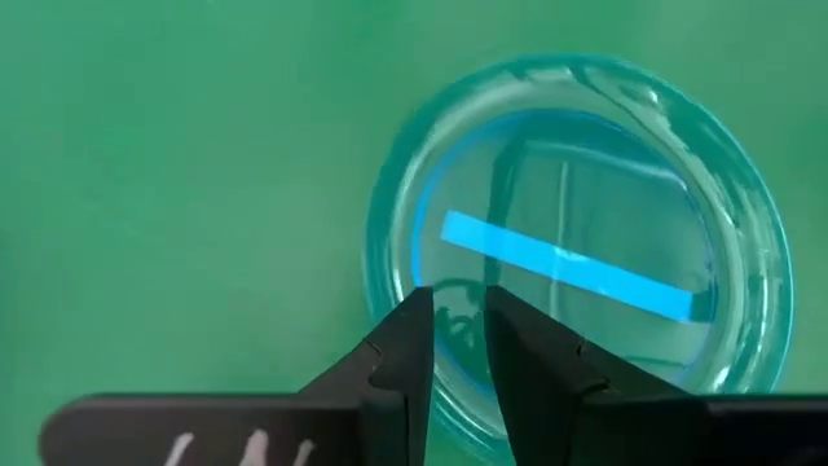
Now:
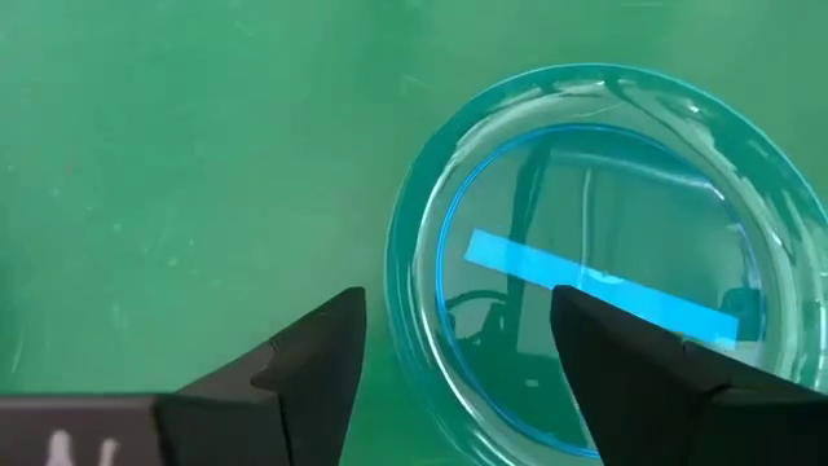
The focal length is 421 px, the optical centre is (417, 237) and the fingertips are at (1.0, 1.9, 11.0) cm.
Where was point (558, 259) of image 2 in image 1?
[532, 240]
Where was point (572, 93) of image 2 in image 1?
[541, 80]
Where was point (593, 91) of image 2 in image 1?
[561, 78]
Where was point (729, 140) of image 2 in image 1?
[683, 124]
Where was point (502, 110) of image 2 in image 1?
[477, 99]
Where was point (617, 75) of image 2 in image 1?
[583, 64]
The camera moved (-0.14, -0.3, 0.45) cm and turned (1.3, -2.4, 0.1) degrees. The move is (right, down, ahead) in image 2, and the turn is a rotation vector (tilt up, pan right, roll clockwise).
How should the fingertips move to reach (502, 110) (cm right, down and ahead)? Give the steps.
Match in image 1: (477, 99)
Lens distortion: small
Corrected for the turn = (477, 99) rotated by (-1.3, 2.4, -0.1) degrees = (494, 108)
Parallax in x = 494 - 502 = -8 px, too small to triangulate
Estimated depth ~ 15.8 cm
Right of the camera = (x - centre x) * depth / focal length = (502 - 417) * 15.8 / 421 = 3.2 cm
Down from the camera = (y - centre y) * depth / focal length = (110 - 237) * 15.8 / 421 = -4.8 cm
From the fingertips = (right, down, depth) - fingertips = (3.2, -4.8, 15.8) - (1.0, 1.9, 11.0) = (2.2, -6.7, 4.8) cm
Between the fingers? no
